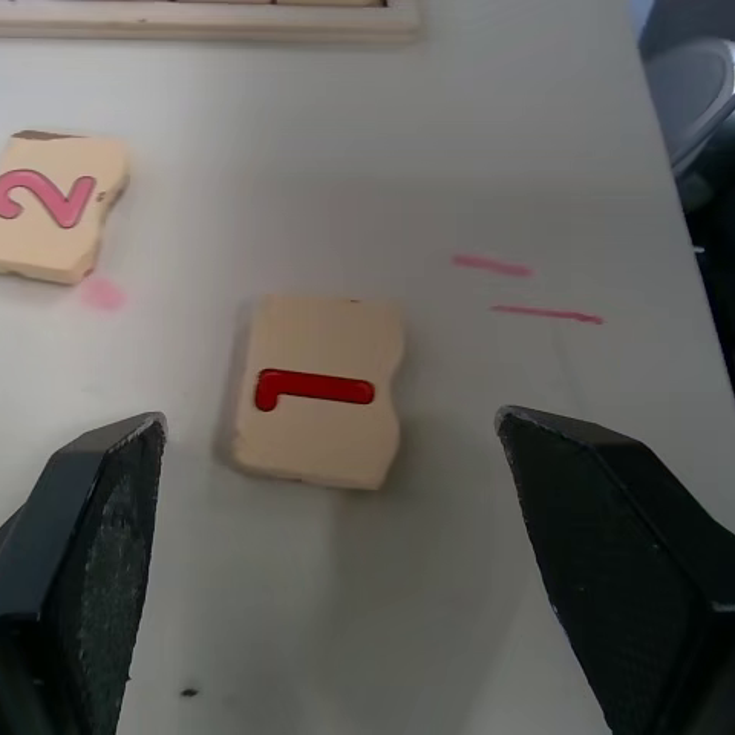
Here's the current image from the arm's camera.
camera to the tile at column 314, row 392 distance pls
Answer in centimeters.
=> It's about 10.8 centimeters away.
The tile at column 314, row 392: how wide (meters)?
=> Approximately 0.027 meters.
